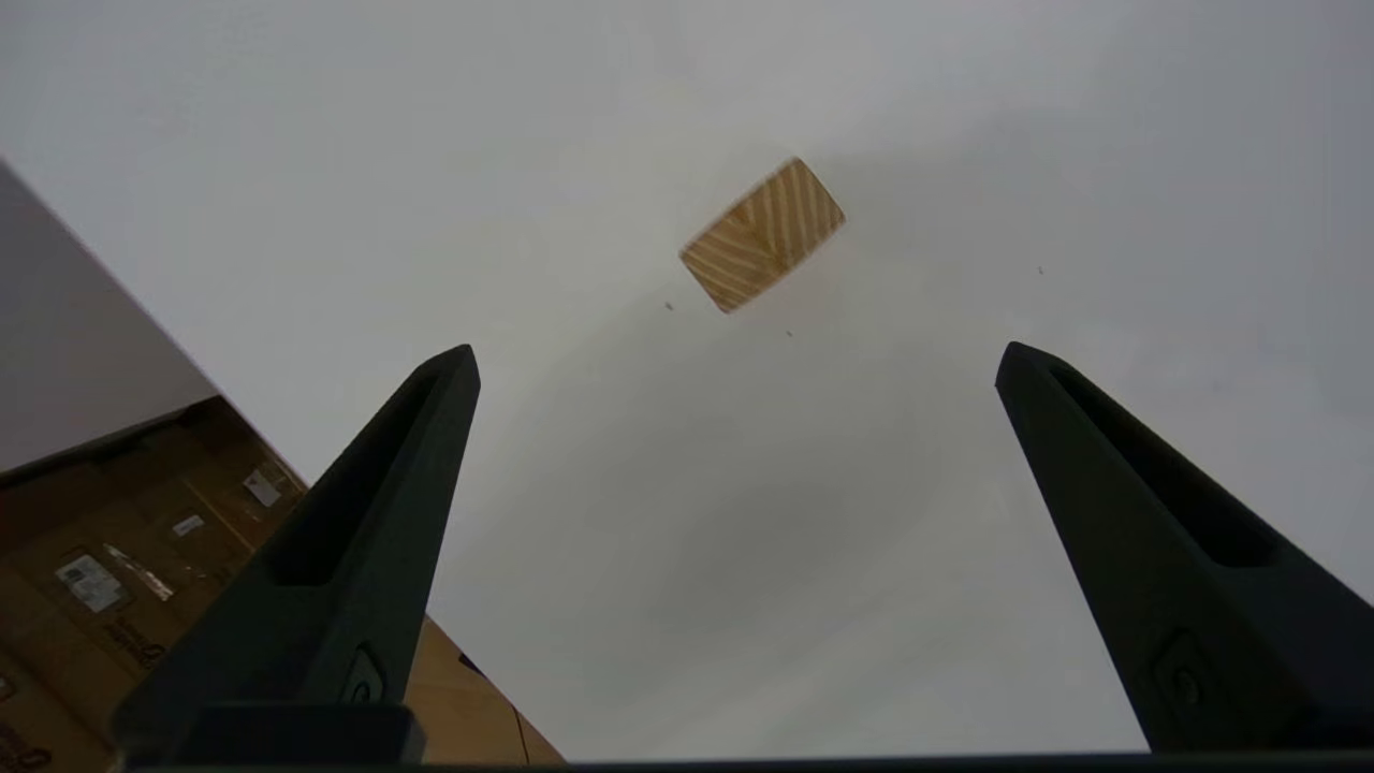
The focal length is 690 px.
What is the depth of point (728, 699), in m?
0.261
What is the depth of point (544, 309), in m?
0.230
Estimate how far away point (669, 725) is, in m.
0.266
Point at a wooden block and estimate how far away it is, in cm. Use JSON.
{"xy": [785, 218], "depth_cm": 20.2}
